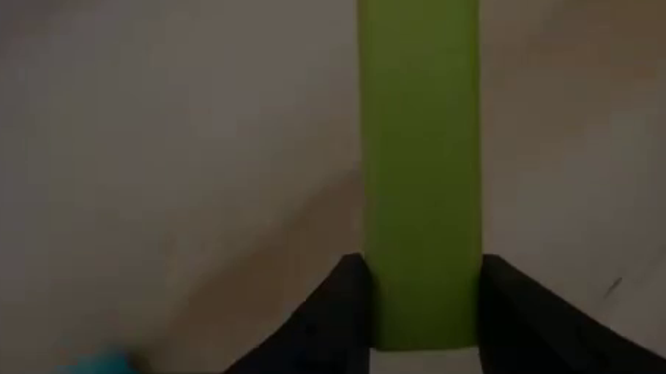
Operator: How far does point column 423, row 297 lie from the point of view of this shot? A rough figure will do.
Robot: Close to 4 inches.
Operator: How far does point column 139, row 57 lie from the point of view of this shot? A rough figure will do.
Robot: Close to 7 inches.
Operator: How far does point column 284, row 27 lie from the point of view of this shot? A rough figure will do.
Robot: Close to 7 inches.
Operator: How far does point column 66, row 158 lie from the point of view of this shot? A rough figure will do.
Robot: Close to 7 inches.
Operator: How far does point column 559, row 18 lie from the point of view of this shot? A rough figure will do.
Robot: Close to 7 inches.
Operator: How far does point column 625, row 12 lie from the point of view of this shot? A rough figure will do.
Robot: Close to 7 inches.
